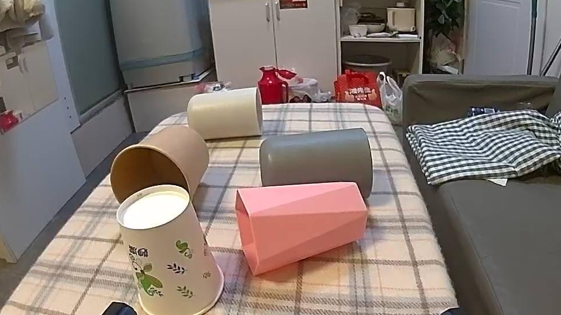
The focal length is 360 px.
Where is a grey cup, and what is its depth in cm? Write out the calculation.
Pixel: (316, 165)
Opposite edges: (260, 165), (372, 165)
Apparent span = 372 − 260 = 112 px
Actual span ≈ 10.3 cm
Distance = focal length × actual span / apparent span = 360 × 10.3 / 112 = 33.1 cm
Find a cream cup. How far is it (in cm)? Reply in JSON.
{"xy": [225, 113], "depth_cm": 47.7}
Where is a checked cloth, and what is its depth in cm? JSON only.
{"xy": [502, 149], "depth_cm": 77.8}
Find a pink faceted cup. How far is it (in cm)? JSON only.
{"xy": [300, 228], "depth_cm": 25.9}
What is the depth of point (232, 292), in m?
0.267
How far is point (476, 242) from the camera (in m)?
0.592
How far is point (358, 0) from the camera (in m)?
1.828
